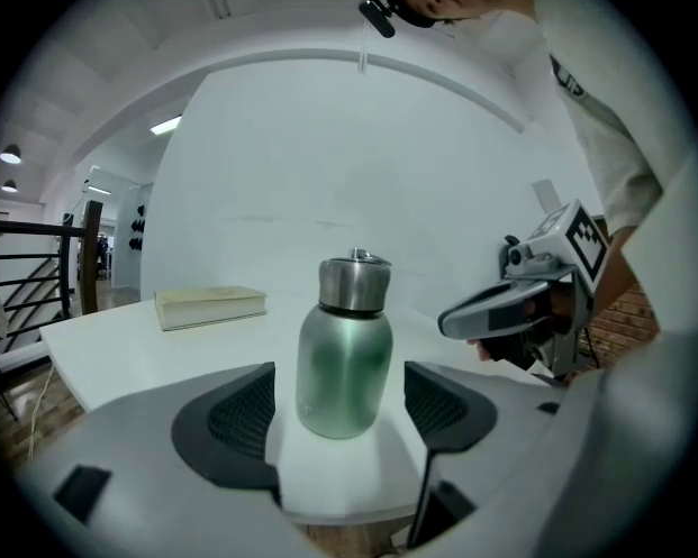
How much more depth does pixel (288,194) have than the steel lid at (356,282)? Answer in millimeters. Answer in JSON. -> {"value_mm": 514}
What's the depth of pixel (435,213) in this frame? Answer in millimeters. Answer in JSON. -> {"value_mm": 687}
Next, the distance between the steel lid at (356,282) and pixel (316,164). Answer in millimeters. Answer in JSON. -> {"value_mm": 718}
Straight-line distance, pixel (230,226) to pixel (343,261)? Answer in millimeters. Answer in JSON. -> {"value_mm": 721}
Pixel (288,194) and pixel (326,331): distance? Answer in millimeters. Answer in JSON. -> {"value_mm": 676}
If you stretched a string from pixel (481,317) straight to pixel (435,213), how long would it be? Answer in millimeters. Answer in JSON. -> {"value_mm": 720}
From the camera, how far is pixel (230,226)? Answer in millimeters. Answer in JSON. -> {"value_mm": 601}
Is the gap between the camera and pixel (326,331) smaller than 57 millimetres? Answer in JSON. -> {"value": false}
